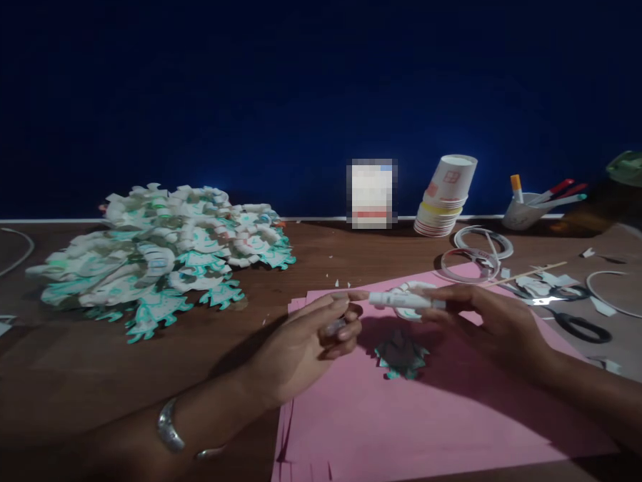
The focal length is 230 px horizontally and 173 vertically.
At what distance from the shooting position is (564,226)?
1.223 feet

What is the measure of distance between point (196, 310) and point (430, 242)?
15.39 inches

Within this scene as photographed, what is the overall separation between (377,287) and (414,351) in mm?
116

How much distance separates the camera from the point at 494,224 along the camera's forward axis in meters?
0.43

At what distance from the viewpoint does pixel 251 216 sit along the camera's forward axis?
17.00 inches

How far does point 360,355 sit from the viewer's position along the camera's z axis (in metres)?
0.26

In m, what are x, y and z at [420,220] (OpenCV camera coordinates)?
(0.185, -0.051, 0.398)

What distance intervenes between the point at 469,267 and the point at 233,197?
1.66 meters

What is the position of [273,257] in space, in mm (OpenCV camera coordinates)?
(-76, 36, 400)

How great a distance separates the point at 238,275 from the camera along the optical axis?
1.258ft

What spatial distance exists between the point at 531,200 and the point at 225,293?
0.55 metres

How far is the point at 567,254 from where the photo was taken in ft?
1.06

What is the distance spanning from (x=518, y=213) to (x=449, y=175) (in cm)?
19.3

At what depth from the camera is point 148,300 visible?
13.32 inches

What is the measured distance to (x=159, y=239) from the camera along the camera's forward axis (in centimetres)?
38.1

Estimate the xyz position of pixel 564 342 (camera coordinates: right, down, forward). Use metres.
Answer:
(0.289, 0.162, 0.225)

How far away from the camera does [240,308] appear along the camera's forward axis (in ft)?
1.09

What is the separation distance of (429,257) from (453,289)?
187mm
